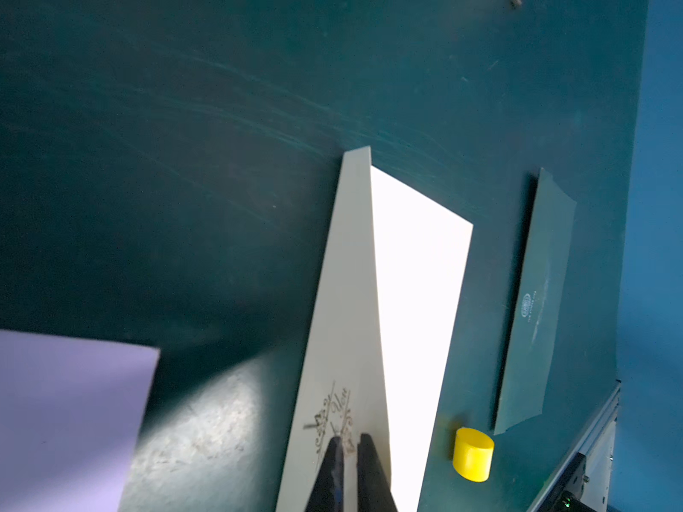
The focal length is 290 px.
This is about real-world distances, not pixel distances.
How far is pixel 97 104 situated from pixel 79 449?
0.325 ft

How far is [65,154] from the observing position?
0.281 feet

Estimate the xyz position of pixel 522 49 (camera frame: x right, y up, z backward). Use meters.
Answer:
(0.135, 0.143, -0.216)

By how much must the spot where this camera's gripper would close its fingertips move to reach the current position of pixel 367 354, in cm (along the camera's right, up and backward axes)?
(0.6, 2.4, -0.6)

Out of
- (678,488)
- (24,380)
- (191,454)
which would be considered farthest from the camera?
(678,488)

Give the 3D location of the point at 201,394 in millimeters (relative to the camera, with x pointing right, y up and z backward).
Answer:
(-53, -50, -108)

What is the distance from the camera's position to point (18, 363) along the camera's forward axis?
0.269ft

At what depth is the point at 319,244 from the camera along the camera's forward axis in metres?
0.13

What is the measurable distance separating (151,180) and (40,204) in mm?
27

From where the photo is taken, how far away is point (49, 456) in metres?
0.09

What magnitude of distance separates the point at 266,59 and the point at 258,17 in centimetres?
1.3

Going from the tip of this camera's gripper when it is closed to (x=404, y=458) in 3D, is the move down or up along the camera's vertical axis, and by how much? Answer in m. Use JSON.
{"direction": "down", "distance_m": 0.066}

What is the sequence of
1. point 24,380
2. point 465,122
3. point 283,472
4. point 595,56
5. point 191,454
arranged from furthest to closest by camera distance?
point 595,56, point 465,122, point 283,472, point 191,454, point 24,380

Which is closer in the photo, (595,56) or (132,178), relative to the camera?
(132,178)

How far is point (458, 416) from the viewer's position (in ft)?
0.68

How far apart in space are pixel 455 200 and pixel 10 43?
0.19 metres

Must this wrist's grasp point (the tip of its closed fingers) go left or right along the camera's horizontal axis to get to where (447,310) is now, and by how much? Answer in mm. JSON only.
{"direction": "right", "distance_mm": 68}

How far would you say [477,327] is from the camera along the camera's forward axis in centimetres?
21.3

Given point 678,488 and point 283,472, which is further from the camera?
point 678,488

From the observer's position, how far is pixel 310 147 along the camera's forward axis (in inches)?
5.00

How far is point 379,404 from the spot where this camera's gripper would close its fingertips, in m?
0.01

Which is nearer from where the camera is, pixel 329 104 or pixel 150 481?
pixel 150 481

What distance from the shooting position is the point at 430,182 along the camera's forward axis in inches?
6.72

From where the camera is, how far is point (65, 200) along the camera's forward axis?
0.09 m

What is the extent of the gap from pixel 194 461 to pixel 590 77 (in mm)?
434

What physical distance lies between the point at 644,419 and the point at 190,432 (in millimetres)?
739

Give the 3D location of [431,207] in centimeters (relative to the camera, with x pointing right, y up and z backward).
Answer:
(5.4, 2.6, -17.2)
